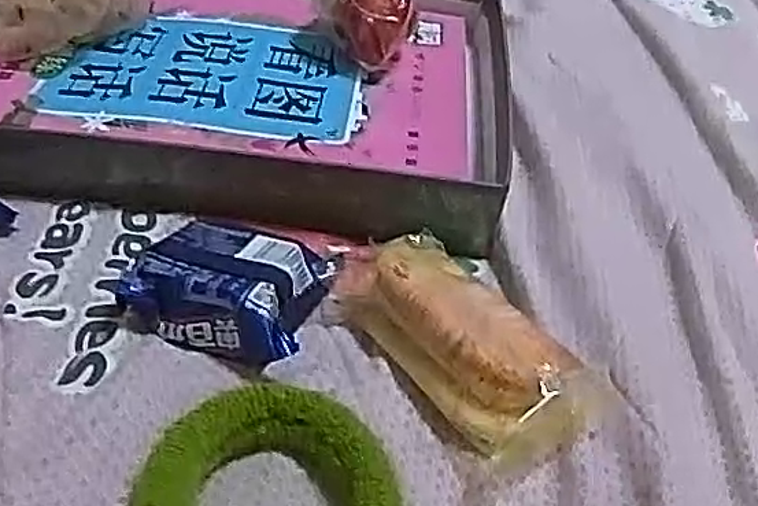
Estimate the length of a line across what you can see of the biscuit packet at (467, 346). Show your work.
Physical size ≈ 4.3 cm
Opposite edges: (426, 395), (508, 301)
Size in pixels = √((508 - 426)² + (395 - 301)²) = 125 px
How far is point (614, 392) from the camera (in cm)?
28.1
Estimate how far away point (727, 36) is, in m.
0.523
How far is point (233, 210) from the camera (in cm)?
35.8
